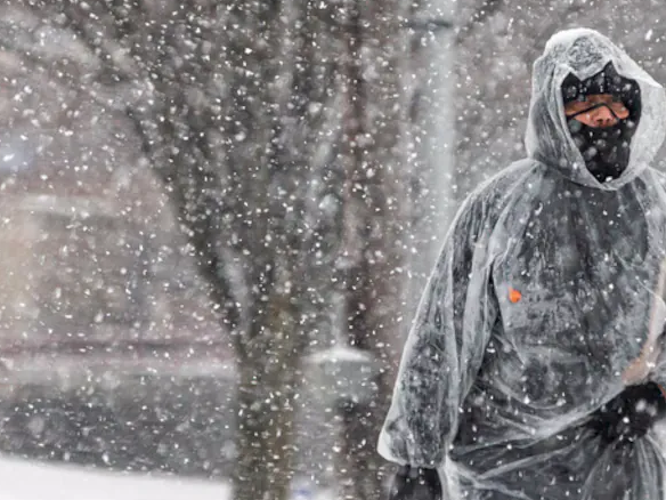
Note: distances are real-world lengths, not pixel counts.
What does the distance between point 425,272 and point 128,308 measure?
57245 mm

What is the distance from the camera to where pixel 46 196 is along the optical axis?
3046 inches

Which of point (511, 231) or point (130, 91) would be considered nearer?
point (511, 231)

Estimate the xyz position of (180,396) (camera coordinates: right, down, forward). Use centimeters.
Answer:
(-275, 265, 6537)

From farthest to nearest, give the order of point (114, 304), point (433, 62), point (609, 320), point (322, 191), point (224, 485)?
point (114, 304) → point (224, 485) → point (322, 191) → point (433, 62) → point (609, 320)

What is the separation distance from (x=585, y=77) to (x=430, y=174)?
8019 mm

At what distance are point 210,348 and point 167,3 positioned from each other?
4847cm

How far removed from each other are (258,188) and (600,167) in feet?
45.7

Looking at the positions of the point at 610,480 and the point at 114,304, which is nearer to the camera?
the point at 610,480

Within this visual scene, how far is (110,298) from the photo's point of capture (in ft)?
241

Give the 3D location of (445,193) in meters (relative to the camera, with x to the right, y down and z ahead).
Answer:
(0.48, -0.24, 15.51)

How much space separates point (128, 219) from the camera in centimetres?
7401

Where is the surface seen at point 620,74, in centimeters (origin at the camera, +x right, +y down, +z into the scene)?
(60, -37, 756)

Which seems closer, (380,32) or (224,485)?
(380,32)

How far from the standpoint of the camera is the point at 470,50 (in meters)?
24.1

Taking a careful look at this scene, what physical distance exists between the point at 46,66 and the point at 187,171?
2157 millimetres

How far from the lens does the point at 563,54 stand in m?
7.59

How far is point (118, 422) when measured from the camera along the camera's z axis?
6471 centimetres

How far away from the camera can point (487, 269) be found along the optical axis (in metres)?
7.51

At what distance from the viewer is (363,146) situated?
17.7 metres

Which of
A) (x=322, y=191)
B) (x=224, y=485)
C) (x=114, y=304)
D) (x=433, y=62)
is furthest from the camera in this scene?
(x=114, y=304)

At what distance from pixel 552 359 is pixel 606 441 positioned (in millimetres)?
258

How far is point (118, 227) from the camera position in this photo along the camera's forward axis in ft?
246
